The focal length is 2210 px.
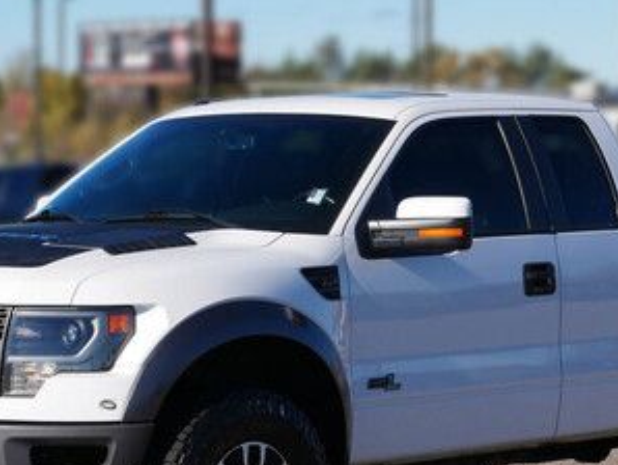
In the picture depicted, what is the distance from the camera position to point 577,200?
914cm

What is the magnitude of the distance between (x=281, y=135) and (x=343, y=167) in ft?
1.39

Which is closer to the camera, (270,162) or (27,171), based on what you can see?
(270,162)

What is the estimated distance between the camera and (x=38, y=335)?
24.3 feet

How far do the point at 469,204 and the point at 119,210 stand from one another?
1.45 m

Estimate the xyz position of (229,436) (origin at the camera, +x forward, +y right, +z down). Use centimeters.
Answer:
(760, -28, 70)

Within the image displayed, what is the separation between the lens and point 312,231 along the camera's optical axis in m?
8.18

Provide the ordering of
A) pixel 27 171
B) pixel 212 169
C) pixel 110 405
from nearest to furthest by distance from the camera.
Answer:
pixel 110 405 < pixel 212 169 < pixel 27 171

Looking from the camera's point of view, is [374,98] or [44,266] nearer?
[44,266]

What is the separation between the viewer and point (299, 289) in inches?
310

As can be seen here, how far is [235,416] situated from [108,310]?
601 millimetres

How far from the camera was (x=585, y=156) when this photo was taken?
9.32 m

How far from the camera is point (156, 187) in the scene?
8829 millimetres

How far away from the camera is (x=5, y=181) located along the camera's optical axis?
3191 cm

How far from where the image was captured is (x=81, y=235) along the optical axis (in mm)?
8121

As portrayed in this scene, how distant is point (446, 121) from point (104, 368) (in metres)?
2.12

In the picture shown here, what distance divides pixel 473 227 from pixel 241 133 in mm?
1015

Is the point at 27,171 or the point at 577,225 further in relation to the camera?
the point at 27,171

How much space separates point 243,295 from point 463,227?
2.98 feet

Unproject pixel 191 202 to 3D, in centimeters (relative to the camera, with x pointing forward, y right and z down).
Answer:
(864, -46, -12)

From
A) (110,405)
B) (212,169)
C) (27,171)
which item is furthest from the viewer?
(27,171)

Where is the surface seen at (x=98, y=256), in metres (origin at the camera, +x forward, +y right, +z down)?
(7.65, -0.73, 0.08)

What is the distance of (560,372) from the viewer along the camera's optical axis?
28.9 ft
